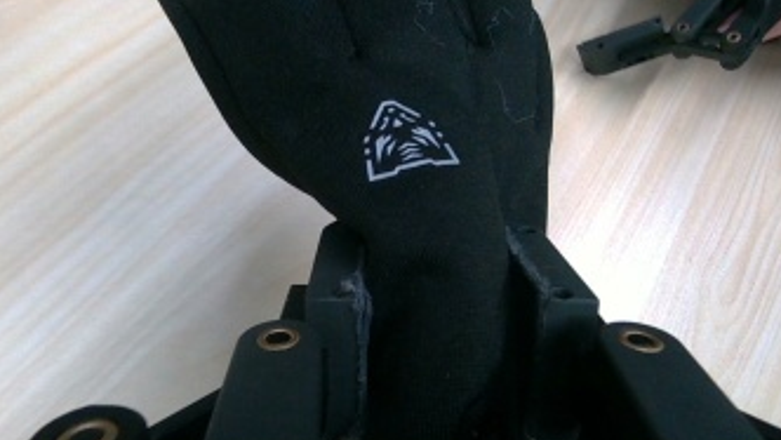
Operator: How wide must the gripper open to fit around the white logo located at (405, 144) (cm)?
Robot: 1.2
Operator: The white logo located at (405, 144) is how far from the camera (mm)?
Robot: 89
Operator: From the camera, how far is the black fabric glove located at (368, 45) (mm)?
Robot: 93
